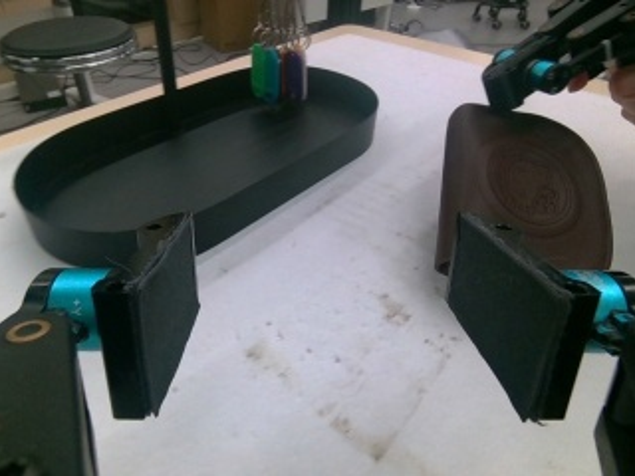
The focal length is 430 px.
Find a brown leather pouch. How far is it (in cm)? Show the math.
Location: (522, 179)
Opposite edges: (443, 188), (604, 188)
Size in the image = 604 - 443 = 161 px
True size: about 9.0 cm
Depth = focal length * true size / size in the image = 430 * 9.0 / 161 = 24.0 cm
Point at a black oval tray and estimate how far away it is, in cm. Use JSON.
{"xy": [211, 153], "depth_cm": 34.8}
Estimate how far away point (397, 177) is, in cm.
32.5
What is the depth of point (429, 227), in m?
0.280
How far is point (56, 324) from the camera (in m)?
0.068
